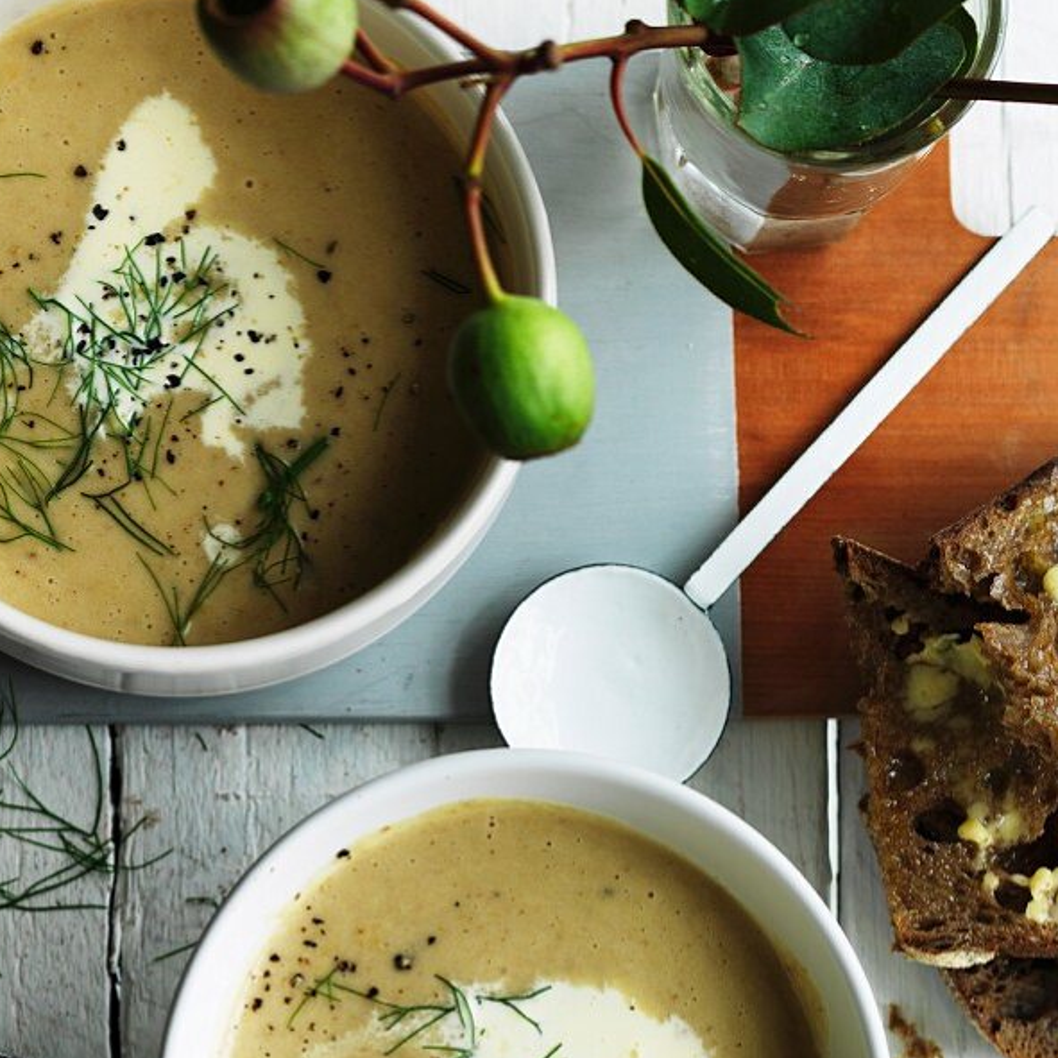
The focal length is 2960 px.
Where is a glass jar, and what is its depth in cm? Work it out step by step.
Location: (784, 179)
Endpoints: (675, 176), (971, 106)
Size in pixels = √((971 − 675)² + (176 − 106)²) = 304 px
Actual size ≈ 6.8 cm
Distance = focal length × actual size / size in pixels = 2960 × 6.8 / 304 = 66.2 cm
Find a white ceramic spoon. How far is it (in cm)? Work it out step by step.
Location: (661, 627)
Endpoints: (536, 749), (1051, 221)
Size in pixels = √((1051 − 536)² + (749 − 221)²) = 738 px
Actual size ≈ 16.9 cm
Distance = focal length × actual size / size in pixels = 2960 × 16.9 / 738 = 67.8 cm
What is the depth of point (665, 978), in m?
0.638
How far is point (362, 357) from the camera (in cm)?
64.2
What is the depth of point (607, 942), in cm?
63.6
